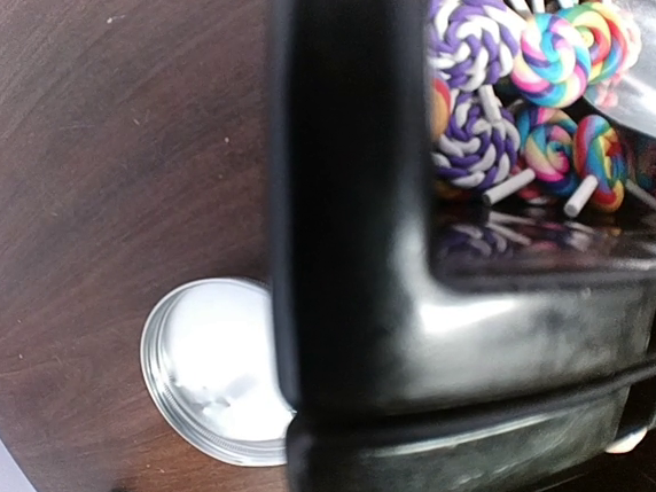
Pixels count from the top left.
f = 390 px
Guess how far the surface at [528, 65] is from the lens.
0.077 meters
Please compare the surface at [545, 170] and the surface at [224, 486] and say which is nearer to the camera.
The surface at [545, 170]
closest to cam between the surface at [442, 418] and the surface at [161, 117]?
The surface at [442, 418]
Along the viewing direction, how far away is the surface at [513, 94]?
0.089 meters
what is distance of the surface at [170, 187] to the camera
0.148 meters
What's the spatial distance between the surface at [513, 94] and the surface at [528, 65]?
0.013 meters
